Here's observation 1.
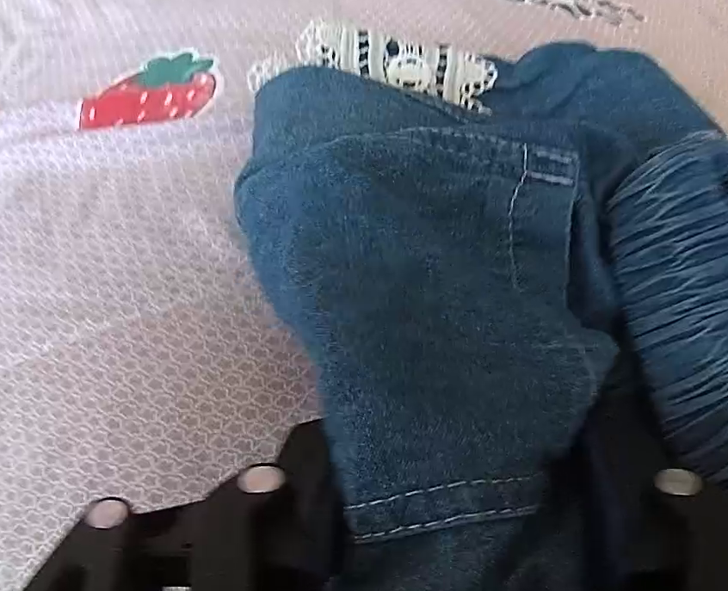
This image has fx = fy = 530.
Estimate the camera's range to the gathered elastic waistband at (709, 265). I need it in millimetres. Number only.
95

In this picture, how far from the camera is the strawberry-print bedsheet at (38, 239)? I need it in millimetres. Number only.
158

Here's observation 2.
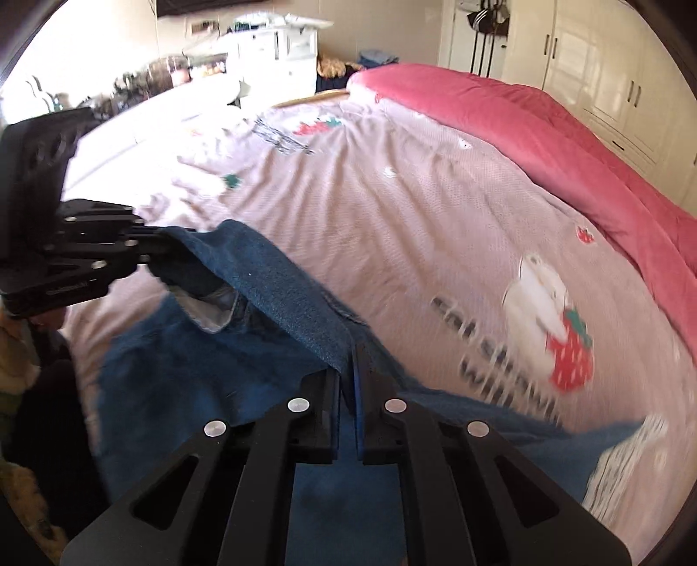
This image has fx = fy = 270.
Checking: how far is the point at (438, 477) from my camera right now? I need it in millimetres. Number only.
46

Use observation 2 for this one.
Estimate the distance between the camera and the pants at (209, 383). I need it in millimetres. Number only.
180

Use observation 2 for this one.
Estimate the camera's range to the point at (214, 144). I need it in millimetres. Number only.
455

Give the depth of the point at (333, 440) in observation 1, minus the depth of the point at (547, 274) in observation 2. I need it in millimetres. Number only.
-167

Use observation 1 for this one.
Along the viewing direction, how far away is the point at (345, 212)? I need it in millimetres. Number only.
108

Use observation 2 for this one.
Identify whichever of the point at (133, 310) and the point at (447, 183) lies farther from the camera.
point at (447, 183)

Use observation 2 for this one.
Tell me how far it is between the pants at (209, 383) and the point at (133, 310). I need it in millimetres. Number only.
142

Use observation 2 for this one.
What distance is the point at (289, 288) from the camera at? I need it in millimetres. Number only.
126

